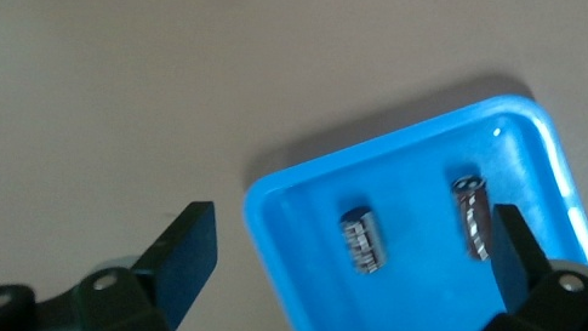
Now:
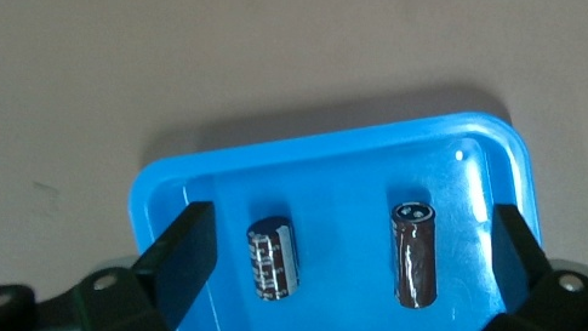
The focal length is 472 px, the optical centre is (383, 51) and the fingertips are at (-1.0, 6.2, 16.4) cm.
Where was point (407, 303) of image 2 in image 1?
[476, 258]
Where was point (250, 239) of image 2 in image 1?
[342, 228]
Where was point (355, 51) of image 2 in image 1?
[398, 64]
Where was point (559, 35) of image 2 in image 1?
[560, 21]
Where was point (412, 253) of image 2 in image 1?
[473, 217]
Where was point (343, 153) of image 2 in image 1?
[403, 146]
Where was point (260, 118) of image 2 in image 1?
[332, 131]
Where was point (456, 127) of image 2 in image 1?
[490, 110]
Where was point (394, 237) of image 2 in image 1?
[456, 206]
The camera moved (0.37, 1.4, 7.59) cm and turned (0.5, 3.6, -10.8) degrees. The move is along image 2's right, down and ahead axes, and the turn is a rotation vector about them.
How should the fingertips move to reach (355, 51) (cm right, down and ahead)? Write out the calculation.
Same point in image 1: (398, 64)
Lens distortion: small
With the camera's turn undone = (398, 64) rotated by (-0.5, -3.6, 10.8) degrees = (365, 68)
Shift in y = 68 − 51 = 17 px
Pixels from centre = 68 − 51 = 17 px
Depth = (focal length × move down − pixels from centre × move ahead) ÷ shift = (472 × 1.4 − 17 × 7.59) ÷ 17 = (660.8 − 129.03) ÷ 17 = 531.77 ÷ 17 = 31.3 cm
Right of the camera = (x − centre x) × depth ÷ focal length = (355 − 383) × 31.3 ÷ 472 = -1.9 cm
Down from the camera = (y − centre y) × depth ÷ focal length = (51 − 51) × 31.3 ÷ 472 = 0.0 cm
Offset = (right, down, depth) − fingertips = (-1.9, 0.0, 31.3) − (-1.0, 6.2, 16.4) = (-0.9, -6.2, 14.9) cm
Between the fingers? no
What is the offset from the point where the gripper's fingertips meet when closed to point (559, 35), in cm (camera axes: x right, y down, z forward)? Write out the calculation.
Same point in image 1: (560, 21)
Lens distortion: small
With the camera's turn undone = (560, 21) rotated by (-0.5, -3.6, 10.8) degrees = (529, 56)
Shift in x = 529 − 559 = -30 px
Pixels from centre = 529 − 383 = 146 px
Depth = (focal length × move right − pixels from centre × move ahead) ÷ shift = (472 × 0.37 − 146 × 7.59) ÷ (-30) = (174.64 − 1108.14) ÷ (-30) = -933.5 ÷ (-30) = 31.1 cm
Right of the camera = (x − centre x) × depth ÷ focal length = (559 − 383) × 31.1 ÷ 472 = 11.6 cm
Down from the camera = (y − centre y) × depth ÷ focal length = (35 − 51) × 31.1 ÷ 472 = -1.1 cm
Offset = (right, down, depth) − fingertips = (11.6, -1.1, 31.1) − (-1.0, 6.2, 16.4) = (12.6, -7.3, 14.7) cm
Between the fingers? no
